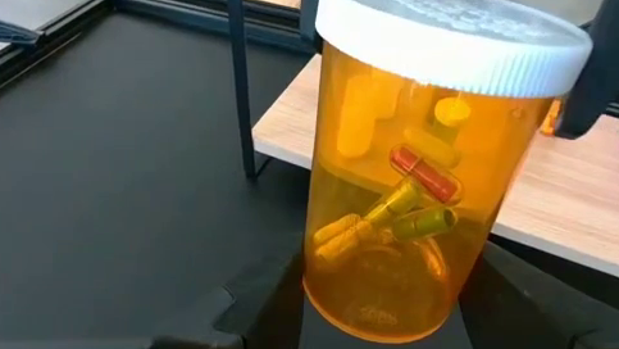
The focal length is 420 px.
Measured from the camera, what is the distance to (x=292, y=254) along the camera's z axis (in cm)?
9.1

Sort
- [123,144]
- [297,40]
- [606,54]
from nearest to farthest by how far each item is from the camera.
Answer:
[606,54] → [123,144] → [297,40]

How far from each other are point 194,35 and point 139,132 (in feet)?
0.612

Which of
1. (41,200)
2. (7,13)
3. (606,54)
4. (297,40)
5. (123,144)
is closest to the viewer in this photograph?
(606,54)

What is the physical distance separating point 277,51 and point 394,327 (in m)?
0.478

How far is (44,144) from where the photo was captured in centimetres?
39.2

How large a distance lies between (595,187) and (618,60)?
12.99 inches

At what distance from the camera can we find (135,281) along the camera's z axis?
30.5 centimetres

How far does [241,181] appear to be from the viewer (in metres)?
0.374

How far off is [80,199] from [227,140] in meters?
0.133

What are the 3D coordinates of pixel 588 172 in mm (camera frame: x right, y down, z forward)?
(243, -2, 340)

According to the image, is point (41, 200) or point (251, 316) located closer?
point (251, 316)

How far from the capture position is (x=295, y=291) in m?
0.089

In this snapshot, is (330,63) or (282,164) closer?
(330,63)

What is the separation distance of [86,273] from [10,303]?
0.046 m

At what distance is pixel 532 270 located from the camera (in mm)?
79

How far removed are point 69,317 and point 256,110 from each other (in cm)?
24.8

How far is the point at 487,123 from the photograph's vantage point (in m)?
0.061

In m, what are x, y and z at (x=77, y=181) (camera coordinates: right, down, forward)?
(-0.194, 0.006, 0.365)

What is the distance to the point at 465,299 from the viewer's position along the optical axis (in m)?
0.091

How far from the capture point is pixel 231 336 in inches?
2.31

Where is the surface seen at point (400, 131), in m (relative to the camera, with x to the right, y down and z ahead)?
(0.014, -0.007, 0.065)
